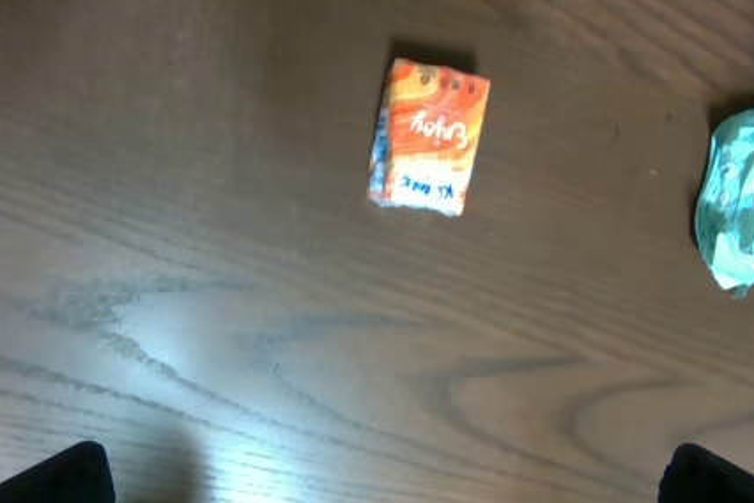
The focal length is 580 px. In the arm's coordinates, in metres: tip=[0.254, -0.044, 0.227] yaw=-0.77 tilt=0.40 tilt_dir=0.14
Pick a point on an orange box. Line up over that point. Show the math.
Orange box: at (434, 105)
Spot straight below the gripper: (277, 271)
Offset right in the image: about 0.078 m
Offset up in the image: about 0.090 m
Image right, in the arm's axes = (cos(yaw), sin(yaw)) = (cos(-0.77), sin(-0.77)) = (0.718, -0.696)
Image up, in the arm's axes = (-sin(yaw), cos(yaw)) = (0.696, 0.718)
Move = offset right * image right + offset up * image up = 0.078 * (0.718, -0.696) + 0.090 * (0.696, 0.718) = (0.119, 0.010) m
Goal = tip + move = (0.254, -0.044) + (0.119, 0.010) = (0.373, -0.034) m
Length of the move = sqrt(0.119^2 + 0.010^2) = 0.119 m
Already lined up (within 0.02 m)? 0.119 >= 0.02, so no
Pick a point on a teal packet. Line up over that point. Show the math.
Teal packet: at (753, 162)
Spot straight below the gripper: (277, 271)
Offset right in the image: about 0.290 m
Offset up in the image: about 0.065 m
Image right, in the arm's axes = (cos(yaw), sin(yaw)) = (cos(-0.77), sin(-0.77)) = (0.718, -0.696)
Image up, in the arm's axes = (-sin(yaw), cos(yaw)) = (0.696, 0.718)
Move = offset right * image right + offset up * image up = 0.290 * (0.718, -0.696) + 0.065 * (0.696, 0.718) = (0.253, -0.155) m
Goal = tip + move = (0.254, -0.044) + (0.253, -0.155) = (0.507, -0.199) m
Length of the move = sqrt(0.253^2 + (-0.155)^2) = 0.297 m
Already lined up (within 0.02 m)? 0.297 >= 0.02, so no
